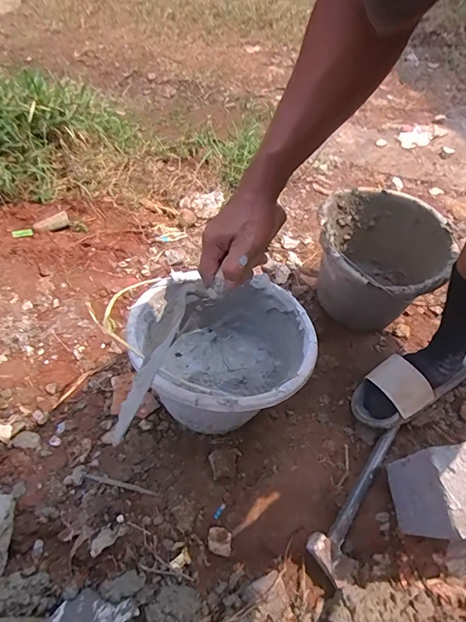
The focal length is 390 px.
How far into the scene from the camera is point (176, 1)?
6.683 ft

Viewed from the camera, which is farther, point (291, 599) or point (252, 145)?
point (252, 145)

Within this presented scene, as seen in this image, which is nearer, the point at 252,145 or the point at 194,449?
the point at 194,449

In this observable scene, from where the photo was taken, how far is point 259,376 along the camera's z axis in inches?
27.38

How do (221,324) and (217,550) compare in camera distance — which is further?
(221,324)

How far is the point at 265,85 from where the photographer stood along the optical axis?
5.074 feet

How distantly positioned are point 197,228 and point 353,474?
66.8 cm

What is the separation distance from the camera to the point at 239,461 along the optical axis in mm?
647

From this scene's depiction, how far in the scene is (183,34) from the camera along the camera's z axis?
5.953ft

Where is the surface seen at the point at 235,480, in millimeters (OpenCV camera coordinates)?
(4, 273, 622)

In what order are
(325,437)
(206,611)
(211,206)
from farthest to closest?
(211,206)
(325,437)
(206,611)

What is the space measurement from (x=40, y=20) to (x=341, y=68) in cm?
216.2

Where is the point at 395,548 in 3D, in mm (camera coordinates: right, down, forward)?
(248, 363, 590)

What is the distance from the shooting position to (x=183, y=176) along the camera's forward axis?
3.746 ft

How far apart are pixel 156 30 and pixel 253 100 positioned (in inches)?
30.04

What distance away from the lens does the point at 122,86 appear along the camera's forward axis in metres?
1.55

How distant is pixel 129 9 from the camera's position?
199.3 cm

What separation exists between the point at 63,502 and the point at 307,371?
0.43 metres

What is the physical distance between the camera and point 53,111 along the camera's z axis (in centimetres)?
106.3

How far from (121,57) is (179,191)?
3.213 feet

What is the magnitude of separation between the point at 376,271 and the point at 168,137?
32.65 inches

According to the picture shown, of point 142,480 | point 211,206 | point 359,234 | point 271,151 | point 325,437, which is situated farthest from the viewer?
point 211,206

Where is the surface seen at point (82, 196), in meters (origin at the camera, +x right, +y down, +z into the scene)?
(-0.409, -0.312, 1.066)
